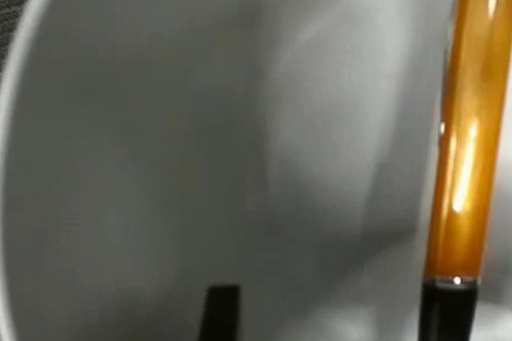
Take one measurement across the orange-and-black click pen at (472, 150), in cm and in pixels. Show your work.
Real size: about 1.2 cm
Edge pixels: (438, 146), (496, 154)
Apparent size = sqrt((496 - 438)^2 + (154 - 146)^2) = 59 px
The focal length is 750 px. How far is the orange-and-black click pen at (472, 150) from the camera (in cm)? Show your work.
Distance = focal length * real size / apparent size = 750 * 1.2 / 59 = 15.3 cm
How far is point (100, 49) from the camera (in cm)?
11.9
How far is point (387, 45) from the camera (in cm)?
17.0
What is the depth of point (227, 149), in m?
0.167
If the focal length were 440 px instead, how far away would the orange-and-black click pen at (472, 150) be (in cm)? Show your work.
Distance = focal length * real size / apparent size = 440 * 1.2 / 59 = 8.9 cm
